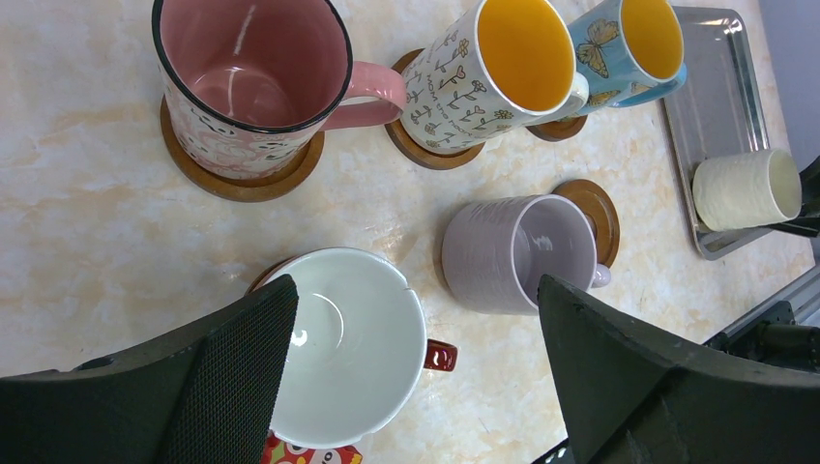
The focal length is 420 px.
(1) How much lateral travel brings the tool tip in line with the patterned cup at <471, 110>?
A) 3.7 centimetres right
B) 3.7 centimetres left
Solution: A)
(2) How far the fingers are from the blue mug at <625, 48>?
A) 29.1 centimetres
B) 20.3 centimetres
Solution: A)
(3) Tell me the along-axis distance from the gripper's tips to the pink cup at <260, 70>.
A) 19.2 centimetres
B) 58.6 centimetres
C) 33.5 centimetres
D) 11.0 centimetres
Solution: A)
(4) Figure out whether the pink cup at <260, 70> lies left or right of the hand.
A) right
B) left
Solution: B)
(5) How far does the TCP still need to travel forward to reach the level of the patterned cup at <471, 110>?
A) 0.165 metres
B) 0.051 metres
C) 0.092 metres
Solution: A)
